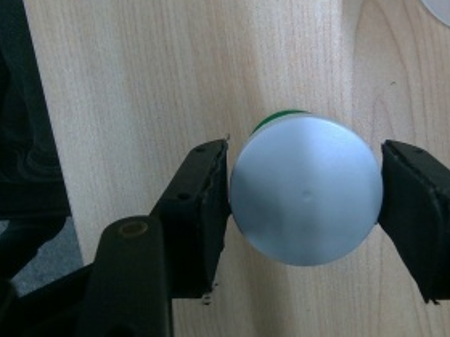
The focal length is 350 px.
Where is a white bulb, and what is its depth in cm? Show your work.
Pixel: (306, 188)
Endpoints: (238, 158), (373, 225)
Apparent size = sqrt((373 - 238)^2 + (225 - 158)^2) = 151 px
Physical size: about 3.7 cm
Depth = focal length * physical size / apparent size = 350 * 3.7 / 151 = 8.6 cm
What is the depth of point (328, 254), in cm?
8.7
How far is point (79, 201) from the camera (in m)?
0.146
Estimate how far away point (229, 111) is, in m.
0.141
